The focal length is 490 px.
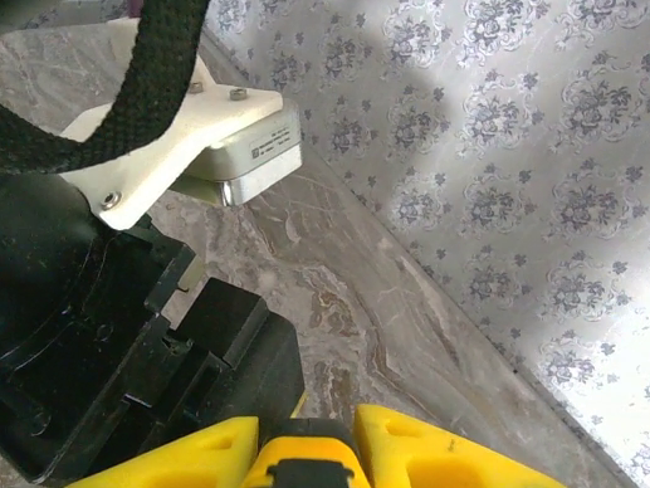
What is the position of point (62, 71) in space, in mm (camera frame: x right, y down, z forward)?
(-266, -175, 484)

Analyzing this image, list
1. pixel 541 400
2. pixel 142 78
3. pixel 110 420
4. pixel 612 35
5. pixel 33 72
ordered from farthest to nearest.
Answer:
pixel 541 400 → pixel 33 72 → pixel 612 35 → pixel 110 420 → pixel 142 78

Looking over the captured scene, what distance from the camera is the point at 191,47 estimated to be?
72 mm

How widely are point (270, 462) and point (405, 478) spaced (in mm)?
18

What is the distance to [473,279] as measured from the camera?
0.548m

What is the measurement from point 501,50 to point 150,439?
0.446 meters

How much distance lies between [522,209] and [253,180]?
393 mm

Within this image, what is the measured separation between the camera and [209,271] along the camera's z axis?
1.390ft

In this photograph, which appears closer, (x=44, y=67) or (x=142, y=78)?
(x=142, y=78)

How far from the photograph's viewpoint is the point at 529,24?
427 mm

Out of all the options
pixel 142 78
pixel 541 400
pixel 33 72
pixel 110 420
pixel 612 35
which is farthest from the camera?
pixel 541 400

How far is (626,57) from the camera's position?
39.4 cm

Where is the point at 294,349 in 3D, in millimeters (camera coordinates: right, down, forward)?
(-9, 32, 148)

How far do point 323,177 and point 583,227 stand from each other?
0.889 feet

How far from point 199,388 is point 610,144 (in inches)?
16.49

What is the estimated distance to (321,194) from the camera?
1.811 ft

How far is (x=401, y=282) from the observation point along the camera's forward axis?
52.7cm

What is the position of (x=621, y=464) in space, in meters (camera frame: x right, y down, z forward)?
(0.307, 0.229, 0.515)

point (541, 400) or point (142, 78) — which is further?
point (541, 400)

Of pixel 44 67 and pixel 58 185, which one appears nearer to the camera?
pixel 58 185

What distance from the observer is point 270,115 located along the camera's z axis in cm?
15.8

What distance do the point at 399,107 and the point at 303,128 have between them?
140 millimetres

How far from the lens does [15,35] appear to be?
48.4cm
